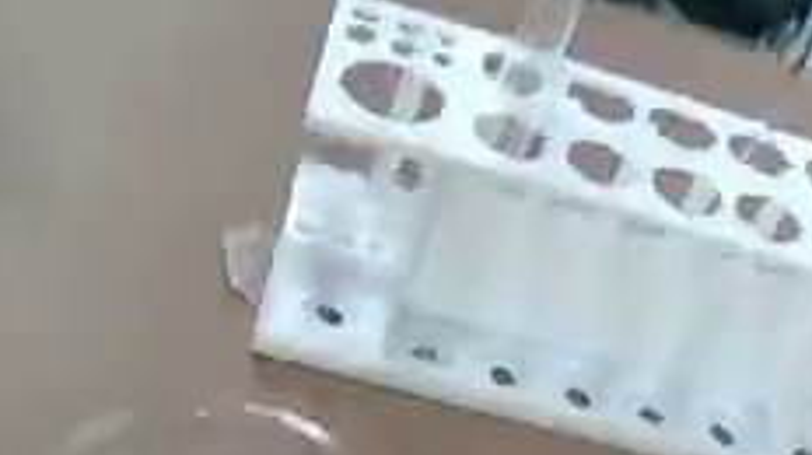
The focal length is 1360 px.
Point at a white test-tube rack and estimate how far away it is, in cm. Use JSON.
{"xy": [565, 243], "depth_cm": 43.2}
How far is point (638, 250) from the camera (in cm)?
43.3
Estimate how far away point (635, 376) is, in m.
0.487
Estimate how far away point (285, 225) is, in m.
0.469
